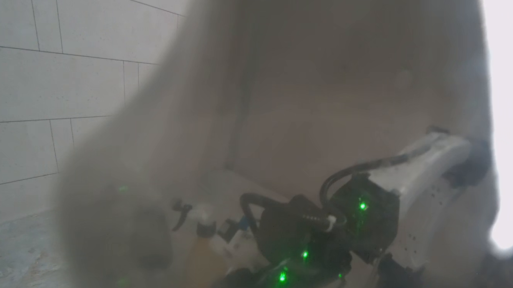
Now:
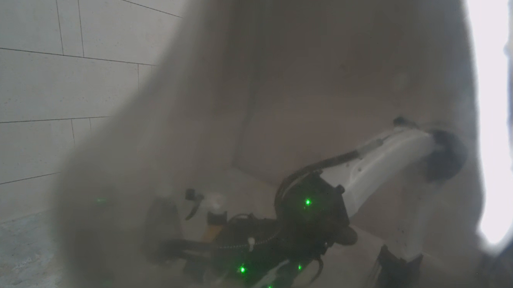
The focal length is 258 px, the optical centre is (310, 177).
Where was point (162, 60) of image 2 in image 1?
[149, 57]
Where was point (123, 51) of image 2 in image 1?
[107, 47]
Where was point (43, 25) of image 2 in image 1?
[15, 18]
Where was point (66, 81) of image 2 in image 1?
[43, 79]
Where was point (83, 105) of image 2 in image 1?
[63, 105]
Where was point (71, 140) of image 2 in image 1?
[50, 142]
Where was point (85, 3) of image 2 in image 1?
out of view
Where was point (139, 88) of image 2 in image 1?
[125, 87]
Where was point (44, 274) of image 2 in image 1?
out of view
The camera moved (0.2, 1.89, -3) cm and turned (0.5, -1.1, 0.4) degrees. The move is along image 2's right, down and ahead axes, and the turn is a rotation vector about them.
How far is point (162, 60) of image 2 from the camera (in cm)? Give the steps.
In image 1: (149, 57)
Lens distortion: small, but non-square pixels can throw off triangulation
Depth by eye ≈ 71.7 cm
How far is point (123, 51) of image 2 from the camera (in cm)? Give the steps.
In image 1: (107, 47)
Lens distortion: small, but non-square pixels can throw off triangulation
Depth by eye ≈ 62.8 cm
